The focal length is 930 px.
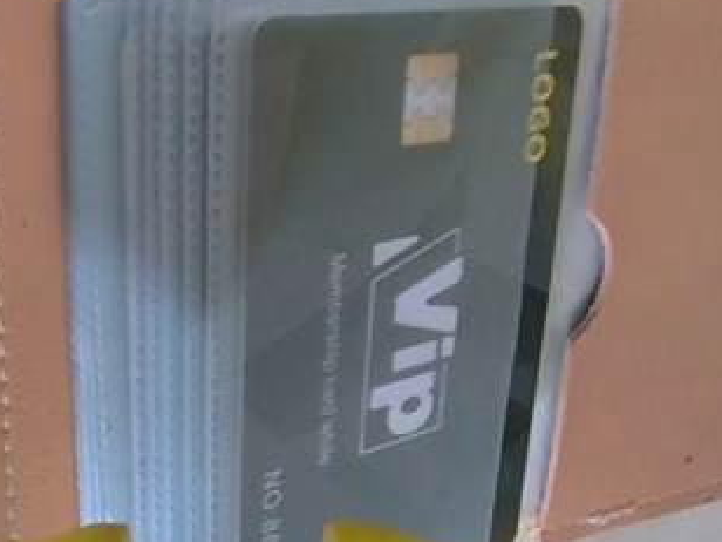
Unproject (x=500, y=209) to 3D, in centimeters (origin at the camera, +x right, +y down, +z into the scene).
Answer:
(1.8, -0.8, 12.7)

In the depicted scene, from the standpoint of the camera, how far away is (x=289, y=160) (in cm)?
10.4

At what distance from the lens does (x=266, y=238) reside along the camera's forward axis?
105mm

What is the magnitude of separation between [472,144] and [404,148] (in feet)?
0.037

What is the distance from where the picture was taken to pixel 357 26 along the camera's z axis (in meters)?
0.105

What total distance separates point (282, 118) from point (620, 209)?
71 millimetres

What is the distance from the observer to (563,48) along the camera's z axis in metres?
0.128

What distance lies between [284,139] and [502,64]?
3.4 cm

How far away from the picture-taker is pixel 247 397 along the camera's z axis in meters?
0.110

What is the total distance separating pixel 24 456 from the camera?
0.104 metres

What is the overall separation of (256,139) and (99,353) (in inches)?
1.20

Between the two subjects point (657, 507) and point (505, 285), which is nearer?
point (505, 285)

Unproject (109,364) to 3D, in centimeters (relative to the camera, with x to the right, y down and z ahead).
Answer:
(-2.9, 1.1, 10.4)

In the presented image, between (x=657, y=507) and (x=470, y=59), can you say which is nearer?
(x=470, y=59)

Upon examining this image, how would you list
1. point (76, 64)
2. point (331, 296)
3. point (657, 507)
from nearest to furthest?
point (76, 64), point (331, 296), point (657, 507)

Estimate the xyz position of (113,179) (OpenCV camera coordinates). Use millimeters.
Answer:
(-27, -10, 97)

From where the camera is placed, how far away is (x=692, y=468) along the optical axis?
188 mm

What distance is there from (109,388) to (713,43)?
108 millimetres

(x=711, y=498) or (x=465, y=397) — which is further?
(x=711, y=498)

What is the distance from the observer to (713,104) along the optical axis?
0.155 metres

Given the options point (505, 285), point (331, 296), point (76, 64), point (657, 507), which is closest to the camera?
point (76, 64)

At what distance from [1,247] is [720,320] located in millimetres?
133

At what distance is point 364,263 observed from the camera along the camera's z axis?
11.4cm
